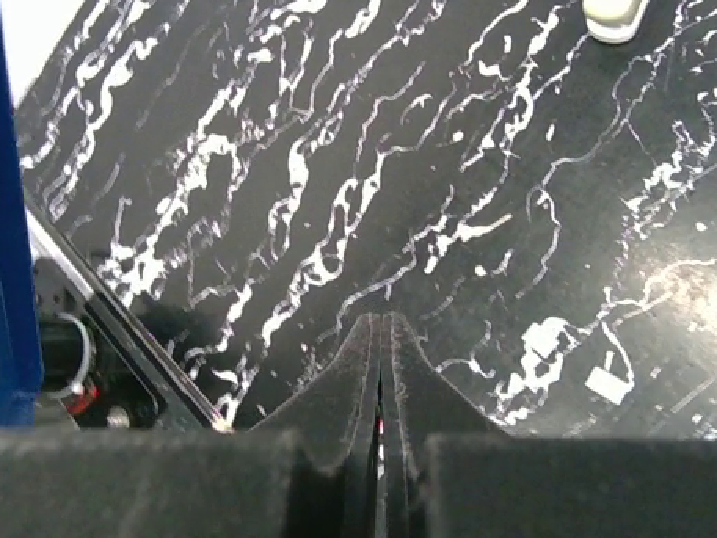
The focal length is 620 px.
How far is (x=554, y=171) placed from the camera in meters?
0.367

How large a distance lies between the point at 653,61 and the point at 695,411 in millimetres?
200

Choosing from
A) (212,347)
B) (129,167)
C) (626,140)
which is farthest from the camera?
(129,167)

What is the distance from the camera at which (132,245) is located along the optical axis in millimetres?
515

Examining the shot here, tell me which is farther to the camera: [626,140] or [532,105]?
[532,105]

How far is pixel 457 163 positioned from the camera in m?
0.396

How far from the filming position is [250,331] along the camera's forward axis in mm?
450

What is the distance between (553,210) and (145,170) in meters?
0.337

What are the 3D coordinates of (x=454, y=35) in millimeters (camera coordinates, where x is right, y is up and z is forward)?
(65, 159, 410)

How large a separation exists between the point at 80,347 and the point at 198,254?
0.119 metres

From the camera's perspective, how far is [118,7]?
0.566 m

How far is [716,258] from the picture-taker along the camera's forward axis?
12.65 inches

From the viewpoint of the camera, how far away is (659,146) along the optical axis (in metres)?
0.341

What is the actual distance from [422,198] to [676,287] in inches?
6.40

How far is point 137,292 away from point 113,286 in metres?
0.027

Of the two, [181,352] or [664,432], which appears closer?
[664,432]

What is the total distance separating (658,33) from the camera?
0.350 m

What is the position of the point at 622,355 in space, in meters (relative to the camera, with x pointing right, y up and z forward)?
(0.147, -0.048, 0.336)

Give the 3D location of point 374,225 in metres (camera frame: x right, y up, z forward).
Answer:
(0.011, 0.030, 0.417)

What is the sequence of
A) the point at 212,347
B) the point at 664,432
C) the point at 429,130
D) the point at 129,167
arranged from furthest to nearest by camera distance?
1. the point at 129,167
2. the point at 212,347
3. the point at 429,130
4. the point at 664,432

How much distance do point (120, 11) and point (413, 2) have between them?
29.5 centimetres

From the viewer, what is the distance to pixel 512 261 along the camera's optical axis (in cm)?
37.1

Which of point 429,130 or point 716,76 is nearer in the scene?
point 716,76
